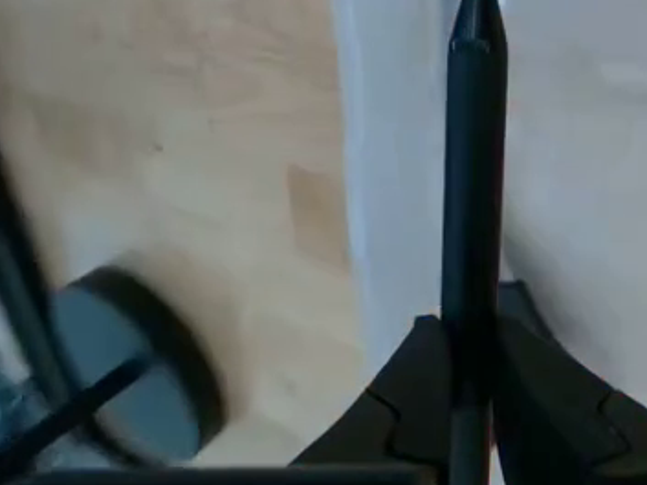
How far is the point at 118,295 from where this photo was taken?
0.42 metres

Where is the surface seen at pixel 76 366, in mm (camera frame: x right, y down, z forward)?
(-197, 100, 513)

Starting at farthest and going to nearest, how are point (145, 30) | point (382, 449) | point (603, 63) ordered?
point (145, 30) → point (603, 63) → point (382, 449)

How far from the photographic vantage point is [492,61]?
0.09m

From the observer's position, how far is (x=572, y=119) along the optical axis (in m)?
0.18

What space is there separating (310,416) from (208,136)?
6.98 inches

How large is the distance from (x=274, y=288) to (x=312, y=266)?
1.54 inches

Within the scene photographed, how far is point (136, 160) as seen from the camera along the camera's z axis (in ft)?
1.20

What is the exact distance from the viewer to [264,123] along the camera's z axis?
0.916 feet

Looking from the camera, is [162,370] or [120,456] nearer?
[162,370]

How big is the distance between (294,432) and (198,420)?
71mm

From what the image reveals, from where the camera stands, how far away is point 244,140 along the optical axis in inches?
11.53

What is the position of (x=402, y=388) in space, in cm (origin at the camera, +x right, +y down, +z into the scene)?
(1.0, 1.9, 7.6)

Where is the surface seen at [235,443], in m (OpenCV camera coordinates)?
(-0.063, 0.149, 0.455)

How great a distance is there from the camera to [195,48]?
0.29 m

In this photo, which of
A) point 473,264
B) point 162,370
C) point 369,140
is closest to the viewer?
point 473,264

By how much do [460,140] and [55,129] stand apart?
1.240 feet

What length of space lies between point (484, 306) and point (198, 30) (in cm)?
22.4

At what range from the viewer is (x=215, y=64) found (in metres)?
0.28

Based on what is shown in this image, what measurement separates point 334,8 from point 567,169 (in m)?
0.11

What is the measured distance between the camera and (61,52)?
36.6cm

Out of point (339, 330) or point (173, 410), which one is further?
point (173, 410)

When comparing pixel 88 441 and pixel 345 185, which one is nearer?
pixel 345 185
